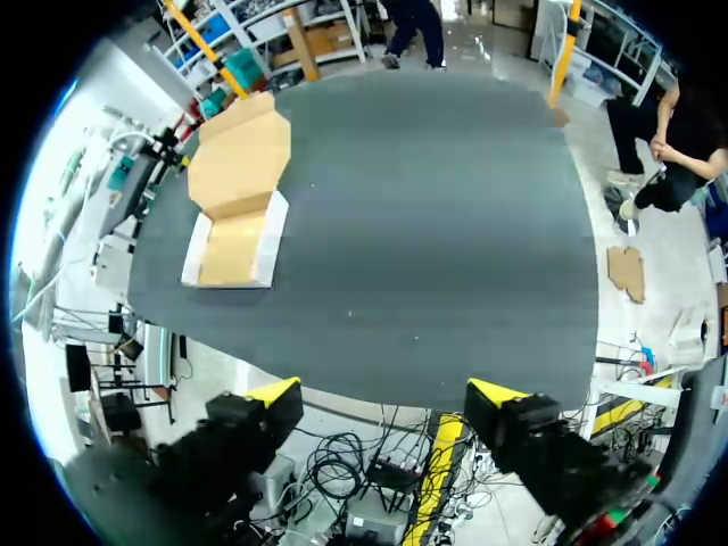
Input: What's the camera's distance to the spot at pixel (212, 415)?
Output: 6 cm
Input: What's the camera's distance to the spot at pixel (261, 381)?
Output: 110 cm
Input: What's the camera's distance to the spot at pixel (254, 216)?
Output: 36 cm
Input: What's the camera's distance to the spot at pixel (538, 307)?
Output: 25 cm
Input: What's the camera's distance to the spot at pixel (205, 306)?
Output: 35 cm
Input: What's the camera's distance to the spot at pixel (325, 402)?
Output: 98 cm
